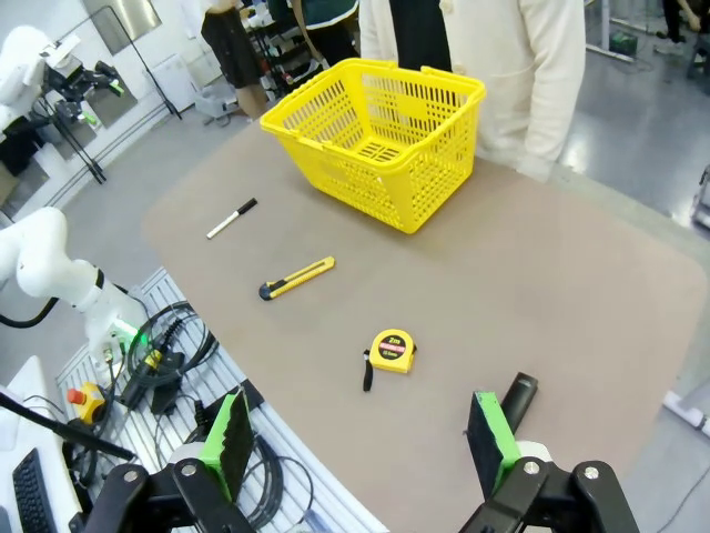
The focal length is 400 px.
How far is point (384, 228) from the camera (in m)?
0.713
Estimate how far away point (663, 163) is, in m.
1.728
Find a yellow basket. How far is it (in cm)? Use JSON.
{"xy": [378, 133], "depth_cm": 85.6}
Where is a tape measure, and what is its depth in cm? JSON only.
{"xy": [393, 349], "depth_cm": 54.7}
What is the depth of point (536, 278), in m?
0.567
